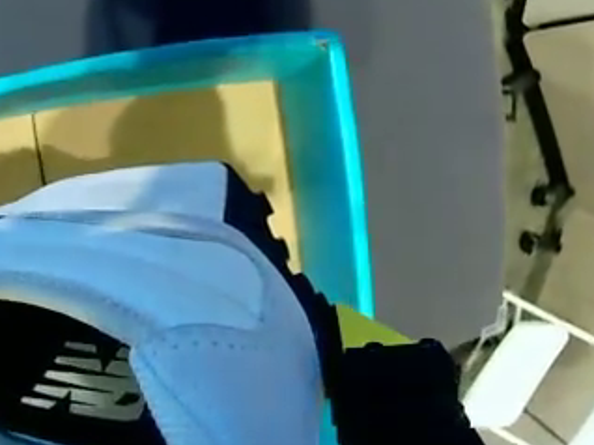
How far is point (593, 193) from where the picture was taken?
Answer: 117.1 centimetres
How far is point (424, 227) from where the picture was taken?
Answer: 38.1 centimetres
How far is point (578, 339) from where the picture was taken?
Answer: 114.0 centimetres
How far is point (408, 122) from where the picture was taken?
Answer: 34.8 centimetres
How far is point (320, 141) from where the picture was taken?
Answer: 22.6 centimetres
